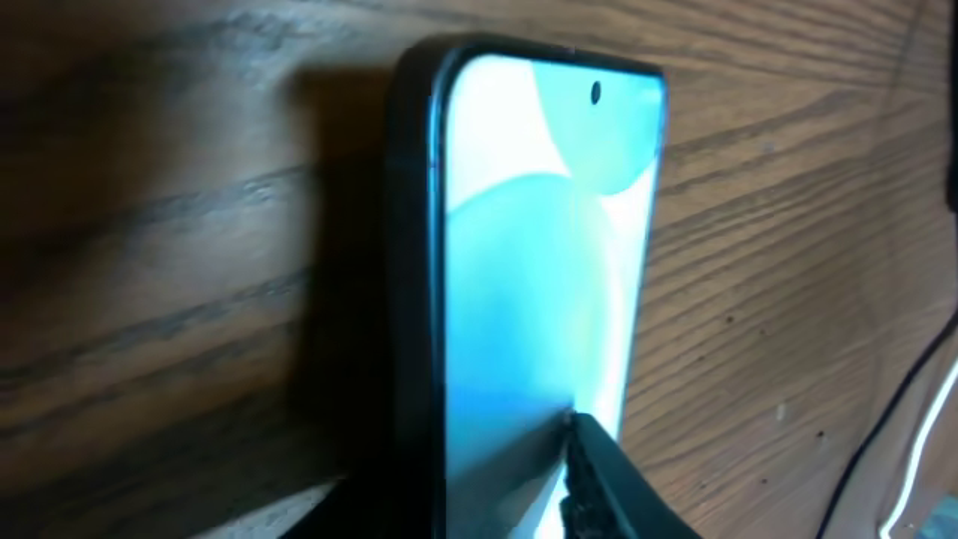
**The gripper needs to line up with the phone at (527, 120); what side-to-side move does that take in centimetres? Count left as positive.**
-0.8

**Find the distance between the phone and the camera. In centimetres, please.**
7.1

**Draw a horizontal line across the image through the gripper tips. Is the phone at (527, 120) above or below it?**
above

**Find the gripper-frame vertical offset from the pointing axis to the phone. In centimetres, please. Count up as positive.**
+6.1

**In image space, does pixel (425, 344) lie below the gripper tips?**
no

